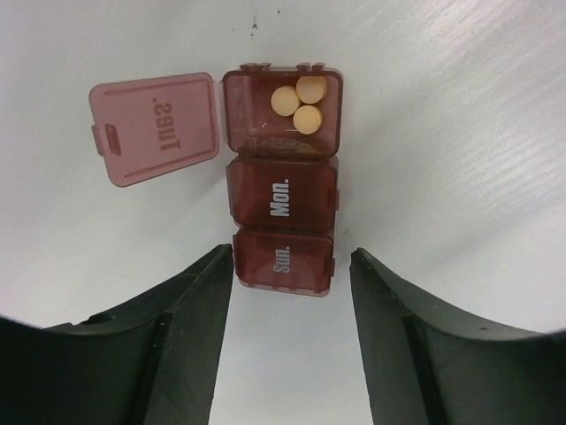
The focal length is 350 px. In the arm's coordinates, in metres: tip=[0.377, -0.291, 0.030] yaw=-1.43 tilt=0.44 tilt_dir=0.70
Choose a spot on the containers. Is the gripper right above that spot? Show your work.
Containers: at (283, 208)
Going straight down, the gripper lands at: (289, 257)
Gap right in the picture ≈ 0.001 m
Gap up in the picture ≈ 0.028 m
Picture right, in the arm's axes = (cos(yaw), sin(yaw)) = (cos(-1.43), sin(-1.43)) = (0.140, -0.990)
Picture up, in the arm's axes = (-sin(yaw), cos(yaw)) = (0.990, 0.140)
Move = gap right * picture right + gap up * picture up = 0.001 * (0.140, -0.990) + 0.028 * (0.990, 0.140) = (0.028, 0.003) m
New position = tip + move = (0.377, -0.291) + (0.028, 0.003) = (0.405, -0.288) m
Distance to move = sqrt(0.028^2 + 0.003^2) = 0.028 m
Lined up (within 0.02 m)? 0.028 >= 0.02, so no
